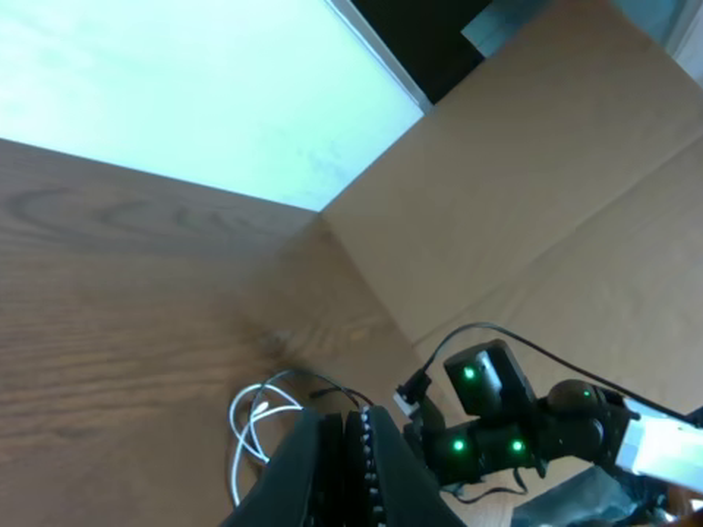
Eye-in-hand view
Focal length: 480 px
How far away does point 403,24 sit from the point where this was shot, in millimeters?
=> I'd estimate 856 millimeters.
Please estimate how far point 403,24 lies from point 577,347. Give it in millimeters.
=> My estimate is 724 millimeters.
camera to point 577,347 longer than camera to point 129,212? True or false?
=> True
Which is the more faraway one, point 101,292 or point 69,463?
=> Point 101,292 sits farther back.
For the log: distance between point 129,212 and point 580,347, in millimeters?
=> Somewhere around 880 millimeters.
From the camera, how far is point 580,347, in millimeters?
=> It's roughly 985 millimeters from the lens.
If I'm looking through this camera, how far away is point 484,188, in millimeters?
=> Somewhere near 1060 millimeters.
